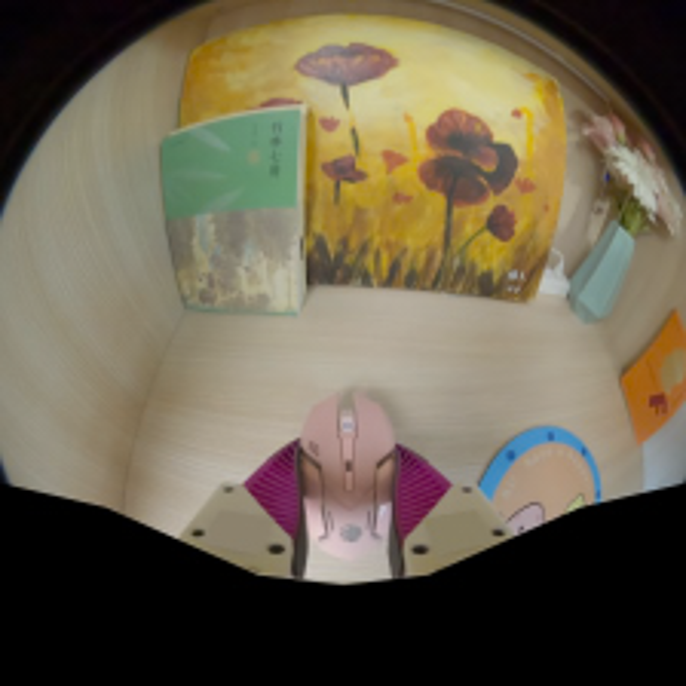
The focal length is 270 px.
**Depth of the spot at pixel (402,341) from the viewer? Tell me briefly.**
0.296 m or so.

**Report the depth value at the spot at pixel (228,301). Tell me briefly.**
Depth: 0.308 m.

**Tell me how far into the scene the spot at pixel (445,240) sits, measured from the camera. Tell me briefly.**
Estimated at 0.290 m.

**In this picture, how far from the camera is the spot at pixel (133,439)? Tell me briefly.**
It's 0.205 m away.

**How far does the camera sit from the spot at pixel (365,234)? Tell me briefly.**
It's about 0.294 m away.

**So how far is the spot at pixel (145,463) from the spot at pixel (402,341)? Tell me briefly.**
roughly 0.314 m

